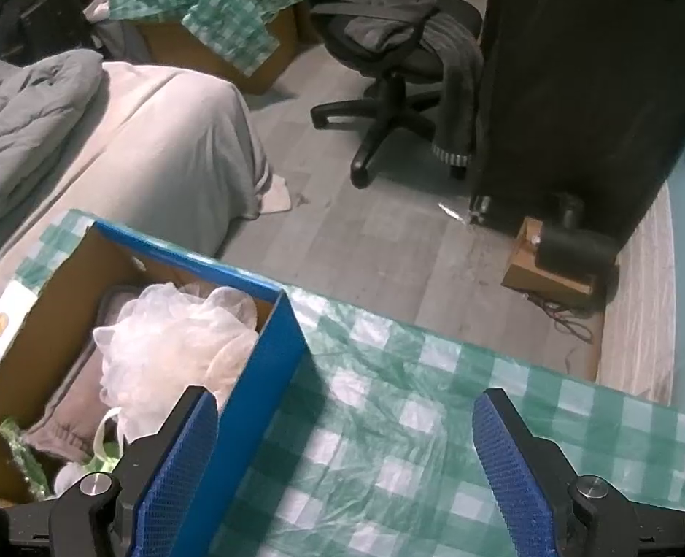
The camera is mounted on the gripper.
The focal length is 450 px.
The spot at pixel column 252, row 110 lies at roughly 68.1 inches from the camera.
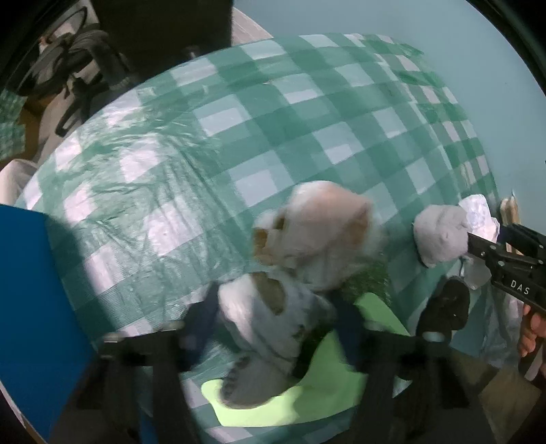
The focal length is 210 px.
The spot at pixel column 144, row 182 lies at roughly 5.0 inches from the camera.
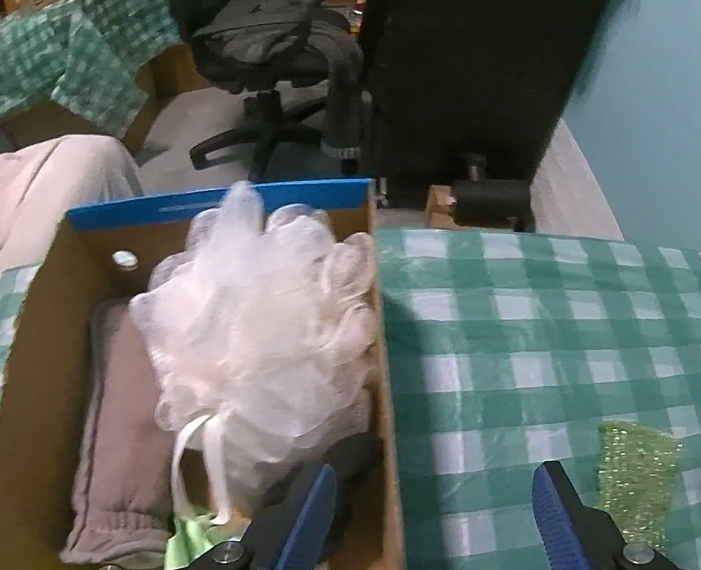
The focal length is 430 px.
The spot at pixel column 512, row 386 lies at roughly 11.9 inches from the camera.
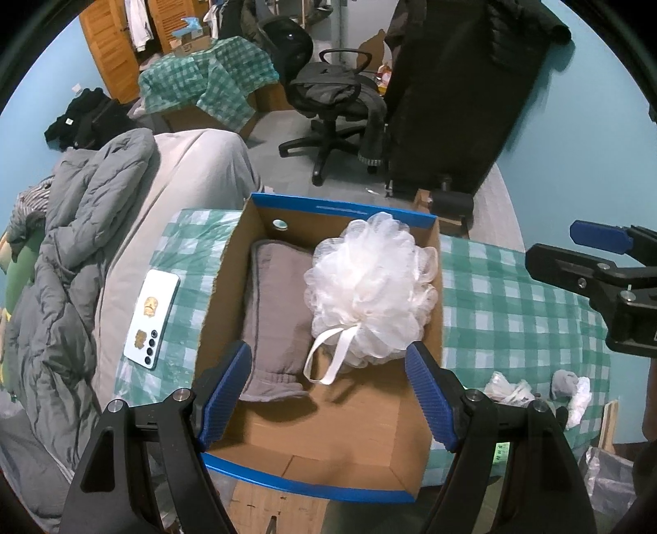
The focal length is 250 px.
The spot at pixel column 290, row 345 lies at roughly 10.5 inches from the camera.
